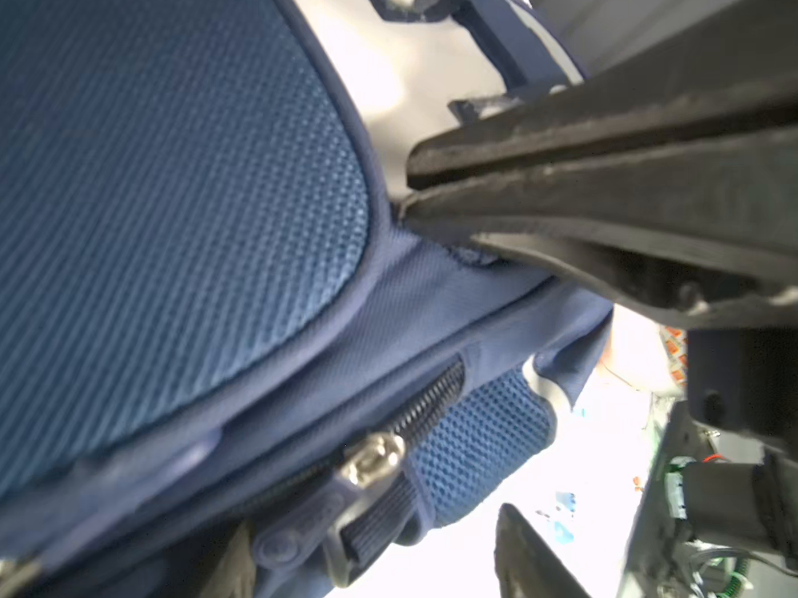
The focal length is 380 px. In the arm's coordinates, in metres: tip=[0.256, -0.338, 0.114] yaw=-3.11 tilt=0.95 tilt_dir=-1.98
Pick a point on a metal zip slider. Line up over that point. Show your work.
Metal zip slider: at (367, 460)
Going straight down, the gripper lands at: (367, 527)
Offset right in the picture ≈ -0.010 m
Offset up in the picture ≈ 0.014 m
Picture right, in the arm's axes = (cos(yaw), sin(yaw)) = (cos(-3.11), sin(-3.11)) = (-1.000, -0.032)
Picture up, in the arm's axes = (-sin(yaw), cos(yaw)) = (0.032, -1.000)
Move = offset right · picture right + offset up · picture up = -0.010 · (-1.000, -0.032) + 0.014 · (0.032, -1.000) = (0.010, -0.014) m
New position = tip + move = (0.256, -0.338) + (0.010, -0.014) = (0.266, -0.352) m
Distance to move = √(0.010² + (-0.014)²) = 0.017 m
Lined up already (within 0.02 m)? 0.017 < 0.02, so yes
